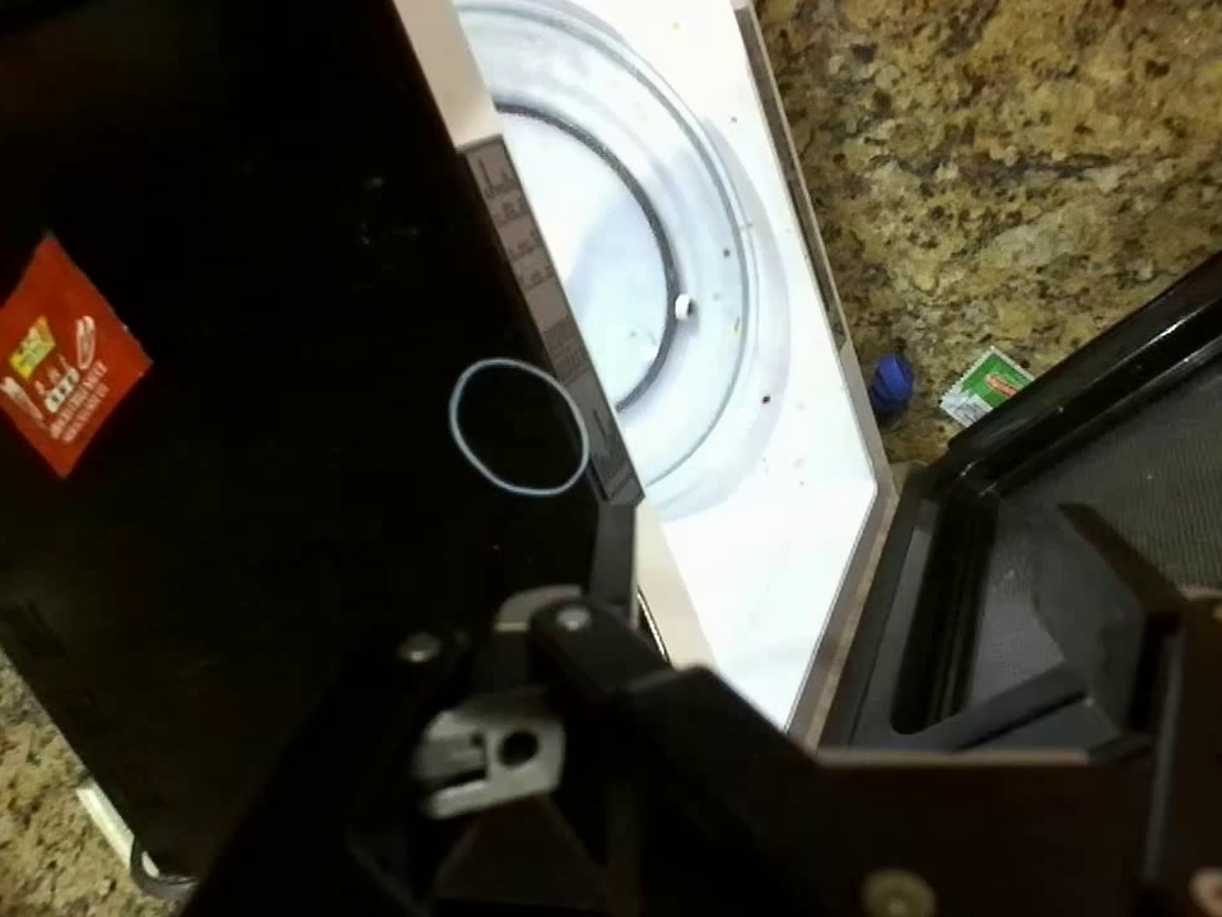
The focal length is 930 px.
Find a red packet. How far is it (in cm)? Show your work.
Location: (59, 364)
Edge pixels: (6, 300), (107, 415)
Apparent span = sqrt((107 - 6)**2 + (415 - 300)**2) = 153 px
Actual span ~ 4.5 cm
Distance from the camera = focal length * actual span / apparent span = 930 * 4.5 / 153 = 27.4 cm
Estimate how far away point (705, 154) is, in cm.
41.5
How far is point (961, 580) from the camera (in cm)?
37.9
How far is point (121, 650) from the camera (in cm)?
35.6
